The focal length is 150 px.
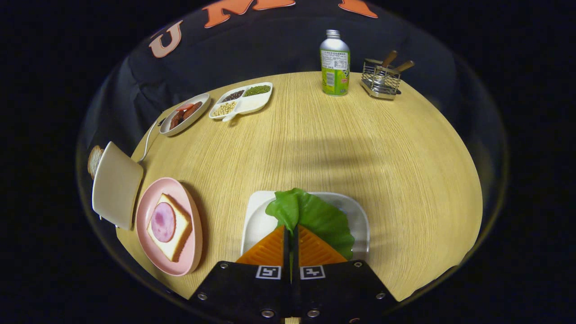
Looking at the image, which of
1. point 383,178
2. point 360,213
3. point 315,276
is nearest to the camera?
point 315,276

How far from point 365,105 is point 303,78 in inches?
8.77

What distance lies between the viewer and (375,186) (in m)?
0.174

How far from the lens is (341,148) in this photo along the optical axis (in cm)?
21.6

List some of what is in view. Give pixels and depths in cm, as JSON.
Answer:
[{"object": "white tray", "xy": [258, 220], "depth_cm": 16.5}]

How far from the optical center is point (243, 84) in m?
0.431

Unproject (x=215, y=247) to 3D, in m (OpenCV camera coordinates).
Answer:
(-0.104, 0.125, 0.155)

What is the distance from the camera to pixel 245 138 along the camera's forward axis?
10.20 inches

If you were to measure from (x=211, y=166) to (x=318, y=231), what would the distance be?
0.213m

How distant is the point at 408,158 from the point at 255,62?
0.637 metres

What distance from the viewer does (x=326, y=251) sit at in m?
0.091

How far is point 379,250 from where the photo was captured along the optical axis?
126 mm

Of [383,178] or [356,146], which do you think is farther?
[356,146]

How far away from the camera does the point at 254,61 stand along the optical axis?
43.7cm

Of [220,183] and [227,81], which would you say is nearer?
[220,183]

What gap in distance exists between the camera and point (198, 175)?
0.231 metres

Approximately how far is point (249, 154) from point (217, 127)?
0.469 ft

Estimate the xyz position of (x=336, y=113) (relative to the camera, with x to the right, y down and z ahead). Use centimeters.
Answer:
(8.6, -12.0, 25.9)
